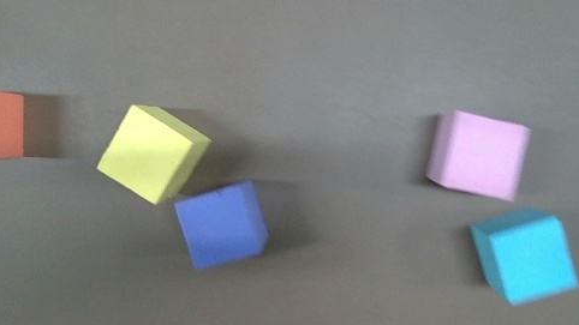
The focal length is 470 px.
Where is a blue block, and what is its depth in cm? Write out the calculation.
Position in the image: (524, 254)
Endpoints: (481, 268), (568, 242)
Apparent span = √((568 - 481)² + (268 - 242)²) = 91 px
Real span ≈ 7.8 cm
Depth = focal length · real span / apparent span = 470 · 7.8 / 91 = 40.3 cm
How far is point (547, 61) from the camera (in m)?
0.429
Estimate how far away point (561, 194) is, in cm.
44.1
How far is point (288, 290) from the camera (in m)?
0.454
